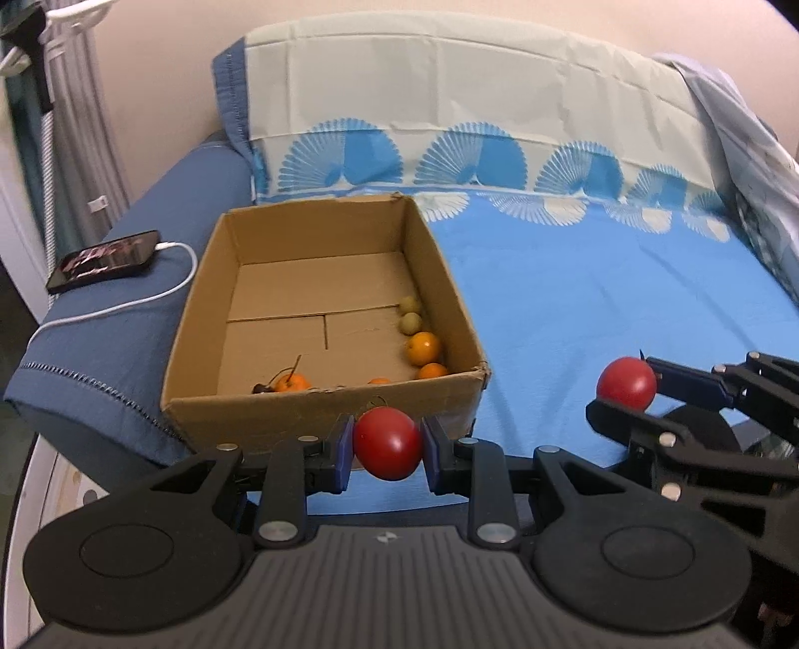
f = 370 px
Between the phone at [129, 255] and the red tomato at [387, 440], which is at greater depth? the phone
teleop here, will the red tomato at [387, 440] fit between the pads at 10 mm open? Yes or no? no
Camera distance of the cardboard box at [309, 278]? 544 mm
